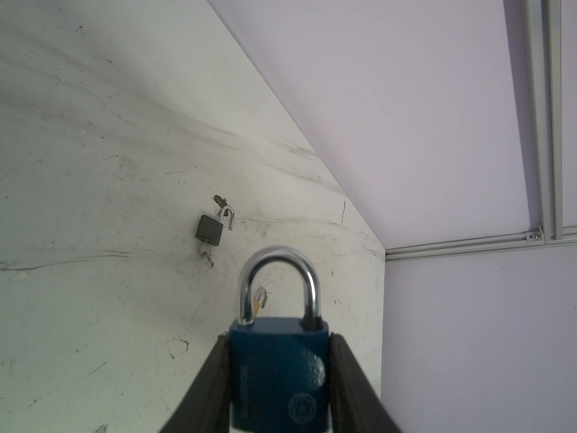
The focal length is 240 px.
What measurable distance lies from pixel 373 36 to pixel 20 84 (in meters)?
0.456

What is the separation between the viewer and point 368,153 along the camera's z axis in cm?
57.7

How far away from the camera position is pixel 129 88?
0.900ft

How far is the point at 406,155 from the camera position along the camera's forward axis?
0.555 metres

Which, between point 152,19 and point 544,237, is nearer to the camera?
point 152,19

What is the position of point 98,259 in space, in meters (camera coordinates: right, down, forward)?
(-0.179, 0.038, 0.224)

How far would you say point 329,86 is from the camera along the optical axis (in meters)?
0.482

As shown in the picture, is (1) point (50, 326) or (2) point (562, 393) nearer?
(1) point (50, 326)

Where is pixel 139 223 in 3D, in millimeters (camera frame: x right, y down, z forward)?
(-161, 7, 257)

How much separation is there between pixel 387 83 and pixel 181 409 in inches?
20.50

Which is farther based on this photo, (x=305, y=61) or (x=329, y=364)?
(x=305, y=61)

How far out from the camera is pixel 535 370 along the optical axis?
0.531m

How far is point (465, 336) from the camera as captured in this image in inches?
24.66

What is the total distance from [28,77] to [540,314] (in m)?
0.932

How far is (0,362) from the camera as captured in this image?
17.0 centimetres

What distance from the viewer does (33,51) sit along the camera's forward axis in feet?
0.702

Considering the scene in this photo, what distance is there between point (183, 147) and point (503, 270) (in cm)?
79.7
